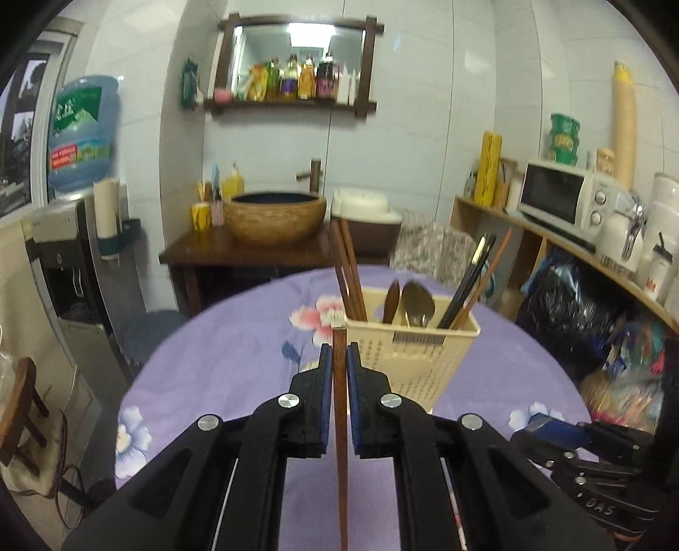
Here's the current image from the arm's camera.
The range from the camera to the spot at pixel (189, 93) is 62.5cm.
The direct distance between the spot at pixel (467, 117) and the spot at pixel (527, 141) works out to 35.0cm.
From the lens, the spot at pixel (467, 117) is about 102.7cm away.
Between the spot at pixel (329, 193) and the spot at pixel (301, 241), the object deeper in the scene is the spot at pixel (329, 193).
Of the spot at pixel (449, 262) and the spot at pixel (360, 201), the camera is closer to the spot at pixel (360, 201).
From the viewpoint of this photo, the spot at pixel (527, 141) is 83.5cm away.
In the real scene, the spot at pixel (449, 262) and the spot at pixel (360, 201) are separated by 39.2cm, point to point.
